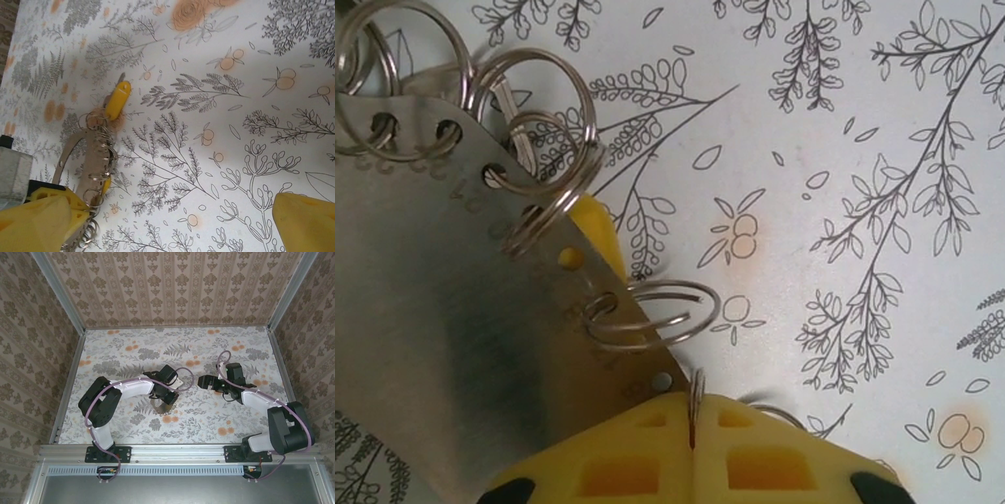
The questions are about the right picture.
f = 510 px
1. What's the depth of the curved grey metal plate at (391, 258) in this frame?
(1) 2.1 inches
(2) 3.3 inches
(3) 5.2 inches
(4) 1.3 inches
(2)
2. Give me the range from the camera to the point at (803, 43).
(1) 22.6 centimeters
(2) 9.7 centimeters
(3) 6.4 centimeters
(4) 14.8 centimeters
(2)
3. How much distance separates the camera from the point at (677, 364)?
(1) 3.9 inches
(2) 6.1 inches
(1)
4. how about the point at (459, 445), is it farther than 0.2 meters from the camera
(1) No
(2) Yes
(1)
